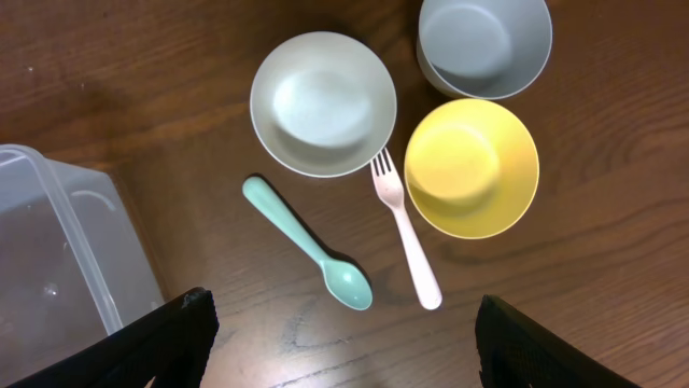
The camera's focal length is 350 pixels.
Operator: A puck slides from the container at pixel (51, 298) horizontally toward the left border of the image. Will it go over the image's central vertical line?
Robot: No.
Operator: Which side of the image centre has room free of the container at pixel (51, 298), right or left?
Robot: Right.
